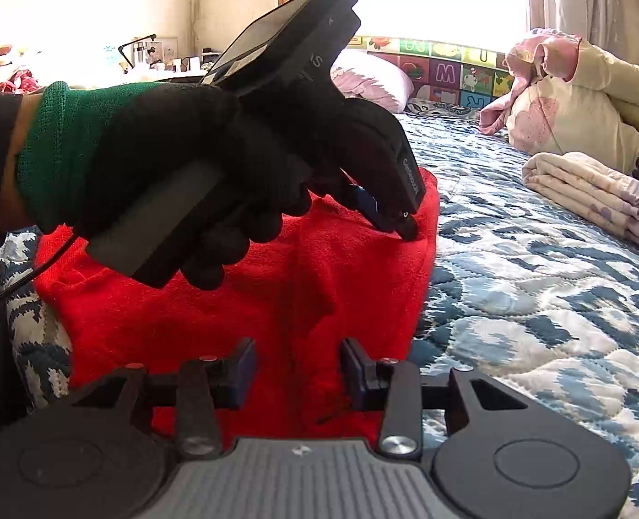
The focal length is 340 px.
Judging by depth only, is the spot at (473, 358) nearer to the viewer than the spot at (140, 290)? Return a boolean.

true

Judging by depth only, is the spot at (445, 70) nearer to the viewer than the spot at (105, 184)? Return a boolean.

false

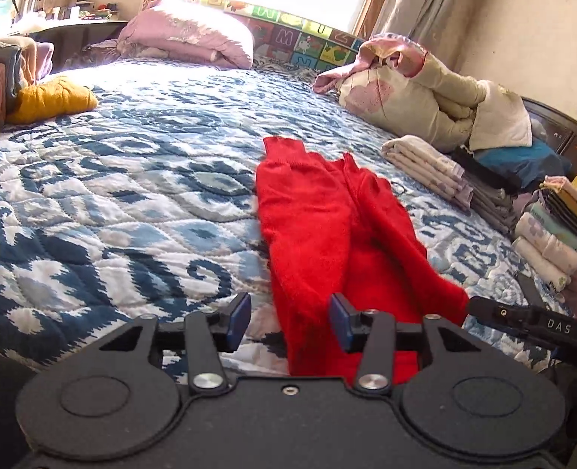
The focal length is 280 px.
Judging by depth only, is the spot at (454, 245) nearer to the viewer than the spot at (375, 273)? Return a boolean.

false

Judging by depth only, is the spot at (102, 415) nearer to the viewer than the spot at (216, 276)? Return a boolean.

true

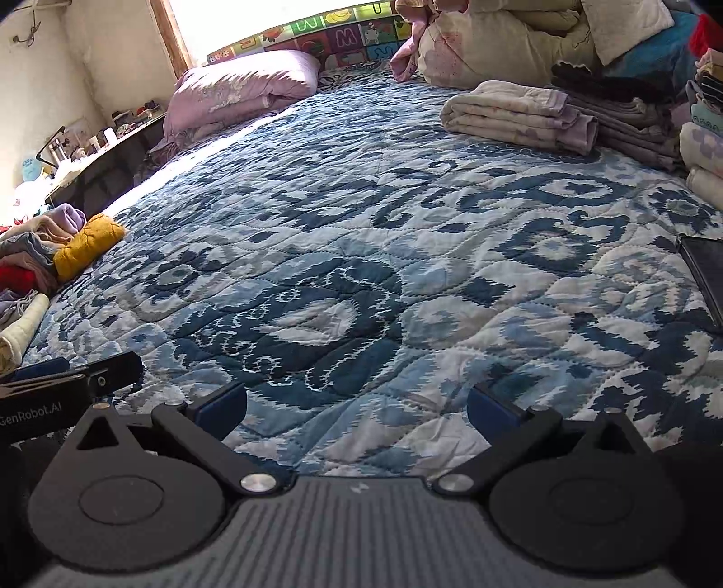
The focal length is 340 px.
Judging by depth only, is the spot at (140, 168) nearer to the viewer than the spot at (333, 171)? Return a boolean.

false

Judging by depth only, is the spot at (528, 214) nearer to the viewer than the spot at (265, 88)? Return a boolean.

true

